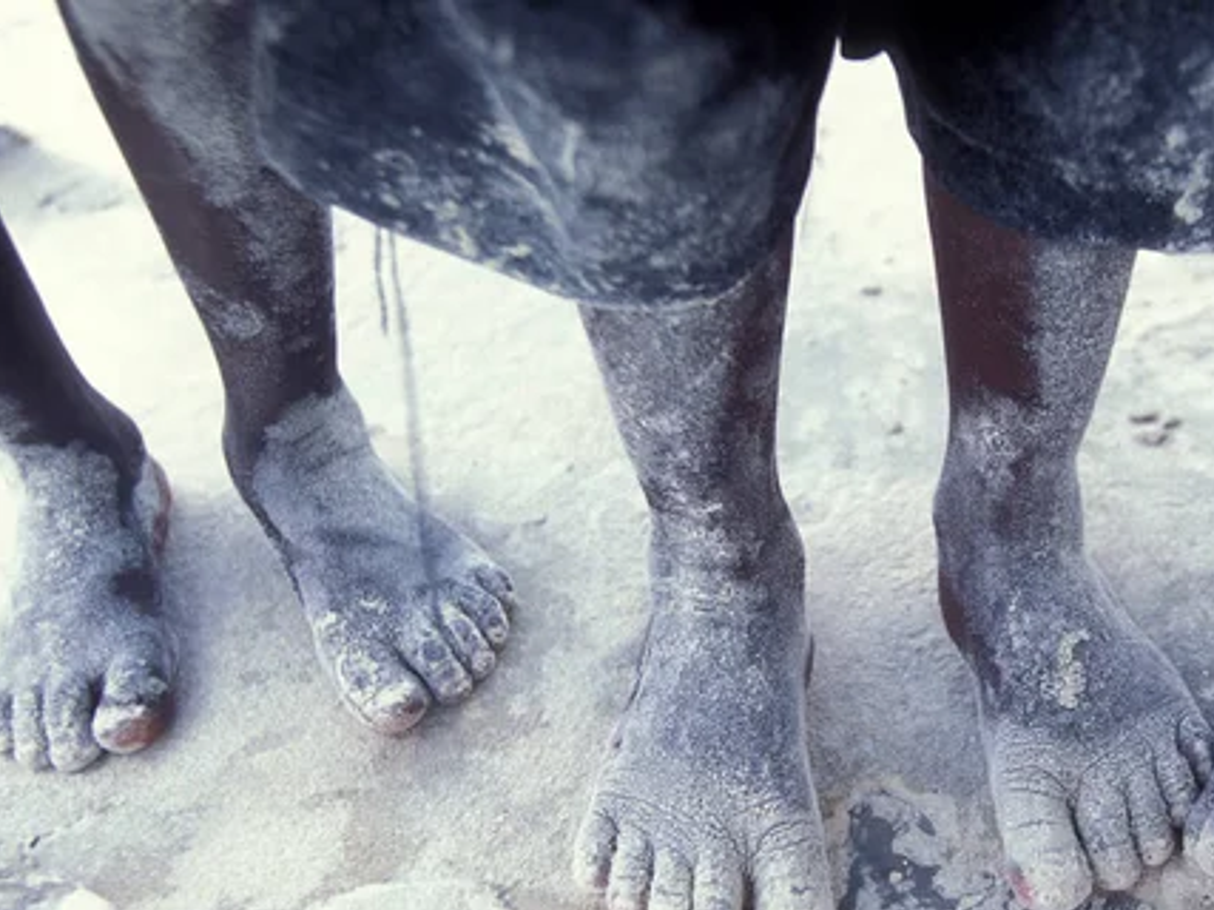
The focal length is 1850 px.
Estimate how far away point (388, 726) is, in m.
0.590
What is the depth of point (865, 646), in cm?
62.5
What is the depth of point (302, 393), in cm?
60.3
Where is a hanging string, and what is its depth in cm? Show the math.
Position in the image: (410, 382)
Opposite edges: (382, 231), (433, 578)
Size in pixels = sqrt((433 - 382)**2 + (578 - 231)**2) = 351 px
Real size ~ 15.0 cm
Distance = focal length * real size / size in pixels = 1850 * 15.0 / 351 = 79.1 cm
